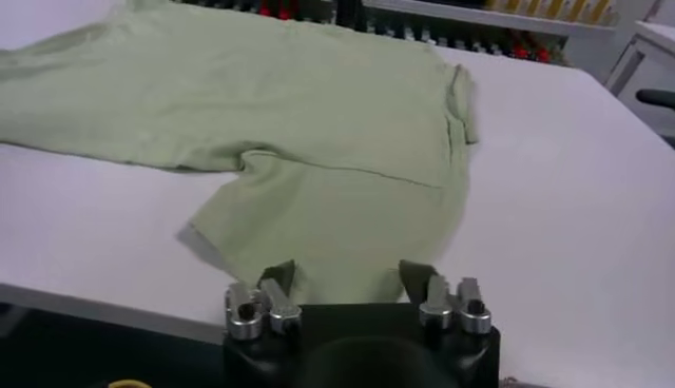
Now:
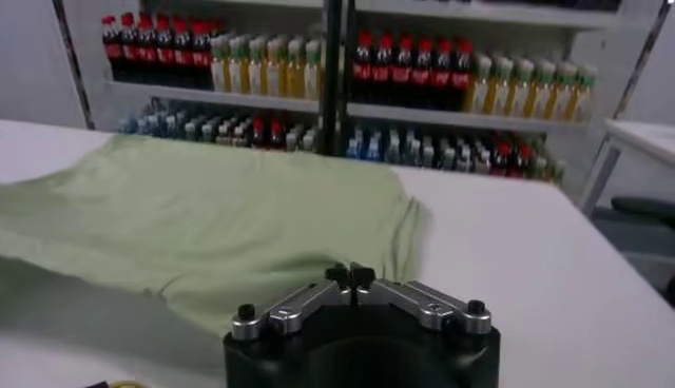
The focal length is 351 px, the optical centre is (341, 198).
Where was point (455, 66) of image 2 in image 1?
out of view
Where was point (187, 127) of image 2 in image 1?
out of view
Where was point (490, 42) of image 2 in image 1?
out of view
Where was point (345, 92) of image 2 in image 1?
out of view
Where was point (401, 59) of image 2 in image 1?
out of view
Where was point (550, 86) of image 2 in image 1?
out of view
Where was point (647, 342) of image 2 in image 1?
out of view
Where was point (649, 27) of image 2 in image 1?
out of view
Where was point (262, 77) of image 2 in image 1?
out of view
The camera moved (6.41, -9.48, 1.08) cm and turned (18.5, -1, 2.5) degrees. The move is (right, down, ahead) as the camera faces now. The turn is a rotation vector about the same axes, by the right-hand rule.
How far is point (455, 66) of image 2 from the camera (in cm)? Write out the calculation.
Same point in image 1: out of view, so can't triangulate
Depth ≈ 124.4 cm
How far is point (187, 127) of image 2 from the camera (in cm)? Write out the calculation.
Same point in image 1: out of view, so can't triangulate
Depth ≈ 144.7 cm
